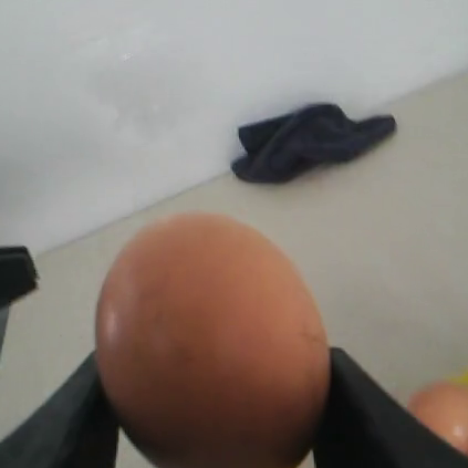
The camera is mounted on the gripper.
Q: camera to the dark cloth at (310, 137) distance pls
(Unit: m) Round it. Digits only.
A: 0.68
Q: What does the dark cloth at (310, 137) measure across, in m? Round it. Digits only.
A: 0.08
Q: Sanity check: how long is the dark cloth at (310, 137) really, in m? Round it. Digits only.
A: 0.21
